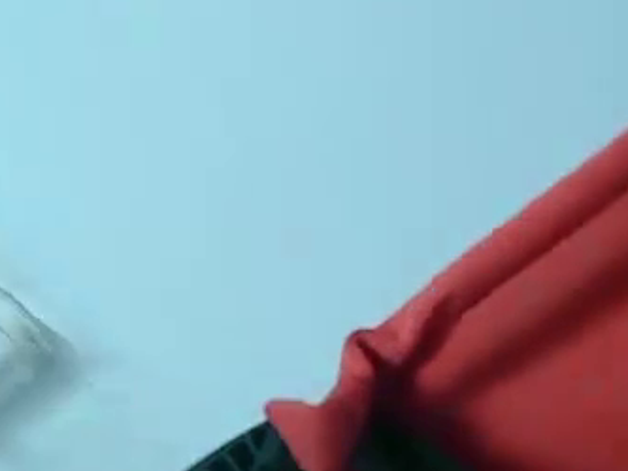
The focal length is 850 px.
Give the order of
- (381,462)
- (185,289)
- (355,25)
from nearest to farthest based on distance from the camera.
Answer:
(381,462)
(355,25)
(185,289)

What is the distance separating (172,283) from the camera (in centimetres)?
62.7

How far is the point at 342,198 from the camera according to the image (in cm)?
59.7

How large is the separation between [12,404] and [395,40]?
39.9cm

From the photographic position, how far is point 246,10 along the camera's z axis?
1.882 ft

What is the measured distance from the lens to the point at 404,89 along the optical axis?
1.881 feet

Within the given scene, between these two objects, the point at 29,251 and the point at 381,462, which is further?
the point at 29,251

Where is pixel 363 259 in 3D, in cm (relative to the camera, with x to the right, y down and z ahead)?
(3.5, 1.7, 60.7)

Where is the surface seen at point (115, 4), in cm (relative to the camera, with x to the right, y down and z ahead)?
(-12.9, -15.1, 58.2)

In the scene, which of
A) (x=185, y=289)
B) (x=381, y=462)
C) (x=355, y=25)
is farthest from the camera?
(x=185, y=289)

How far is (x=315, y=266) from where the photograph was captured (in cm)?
61.2

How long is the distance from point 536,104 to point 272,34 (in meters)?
0.181

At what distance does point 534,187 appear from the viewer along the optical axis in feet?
1.910

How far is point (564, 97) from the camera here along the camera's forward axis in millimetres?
565

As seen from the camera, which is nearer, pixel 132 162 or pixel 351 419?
pixel 351 419

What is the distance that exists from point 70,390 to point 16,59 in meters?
0.245

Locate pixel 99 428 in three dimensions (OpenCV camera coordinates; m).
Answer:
(-0.167, 0.151, 0.667)

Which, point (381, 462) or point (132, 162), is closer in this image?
point (381, 462)

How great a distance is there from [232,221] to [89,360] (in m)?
0.159

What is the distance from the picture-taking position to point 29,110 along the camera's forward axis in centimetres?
60.6

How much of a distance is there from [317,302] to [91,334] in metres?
0.172

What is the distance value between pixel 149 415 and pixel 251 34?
0.973 ft

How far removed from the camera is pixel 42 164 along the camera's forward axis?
2.017 feet
